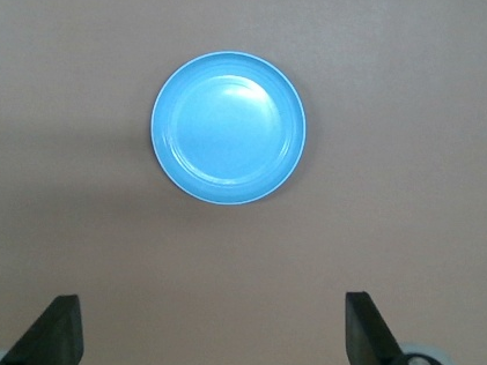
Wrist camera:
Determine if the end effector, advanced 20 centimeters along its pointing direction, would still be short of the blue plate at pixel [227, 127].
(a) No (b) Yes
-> b
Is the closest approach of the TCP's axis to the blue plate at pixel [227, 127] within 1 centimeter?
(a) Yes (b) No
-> b
